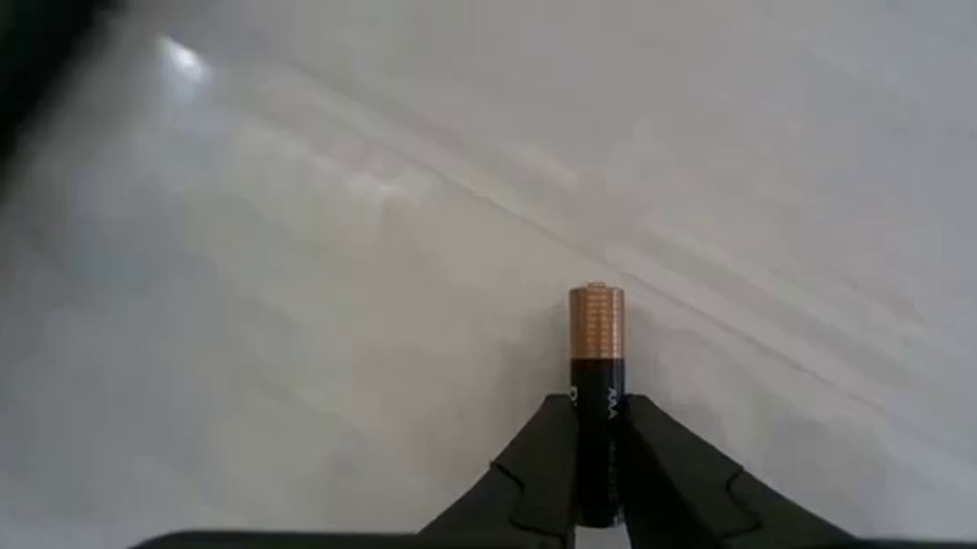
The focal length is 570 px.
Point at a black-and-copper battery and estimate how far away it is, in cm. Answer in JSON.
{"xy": [597, 392], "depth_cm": 9.7}
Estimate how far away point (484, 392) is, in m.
0.120
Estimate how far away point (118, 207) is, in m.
0.128
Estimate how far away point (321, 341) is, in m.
0.123
